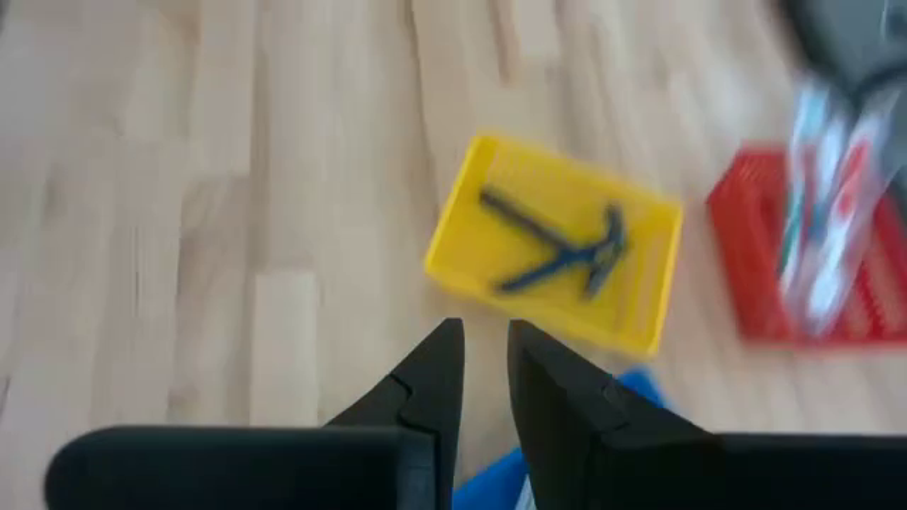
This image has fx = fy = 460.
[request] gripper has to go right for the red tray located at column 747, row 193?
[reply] yes
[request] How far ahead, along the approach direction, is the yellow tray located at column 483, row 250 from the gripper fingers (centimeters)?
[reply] Roughly 22.0 centimeters.
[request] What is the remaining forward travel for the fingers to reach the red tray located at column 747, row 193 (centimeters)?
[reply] That'd be 23.3 centimeters.
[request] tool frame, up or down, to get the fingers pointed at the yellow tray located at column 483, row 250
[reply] It's down.
